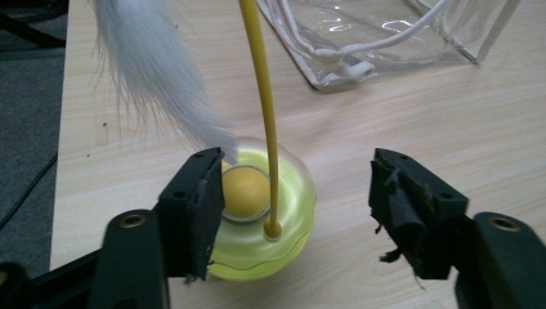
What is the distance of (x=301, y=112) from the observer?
0.920 ft

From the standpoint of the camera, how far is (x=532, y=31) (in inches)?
17.36

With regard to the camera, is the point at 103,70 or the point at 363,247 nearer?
the point at 363,247

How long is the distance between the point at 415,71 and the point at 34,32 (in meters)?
1.371

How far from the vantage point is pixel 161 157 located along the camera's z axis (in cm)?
23.3

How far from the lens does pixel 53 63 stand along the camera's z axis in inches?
43.18

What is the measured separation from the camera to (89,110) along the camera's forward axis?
249mm

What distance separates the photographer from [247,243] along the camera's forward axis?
5.75 inches

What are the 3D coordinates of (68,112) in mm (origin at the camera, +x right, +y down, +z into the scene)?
(-180, -37, 245)

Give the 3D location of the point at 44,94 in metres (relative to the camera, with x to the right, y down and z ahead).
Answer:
(-0.838, -0.221, 1.015)

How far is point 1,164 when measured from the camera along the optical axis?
0.854 metres

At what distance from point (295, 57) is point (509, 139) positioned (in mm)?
250

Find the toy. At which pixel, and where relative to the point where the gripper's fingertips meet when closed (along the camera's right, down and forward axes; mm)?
(260, 215), offset (-16, 26, 40)

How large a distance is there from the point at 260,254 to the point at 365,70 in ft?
0.679

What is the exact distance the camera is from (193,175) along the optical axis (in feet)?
0.272

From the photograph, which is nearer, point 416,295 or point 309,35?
point 416,295

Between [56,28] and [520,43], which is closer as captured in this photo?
[520,43]

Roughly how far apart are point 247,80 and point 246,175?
0.534ft
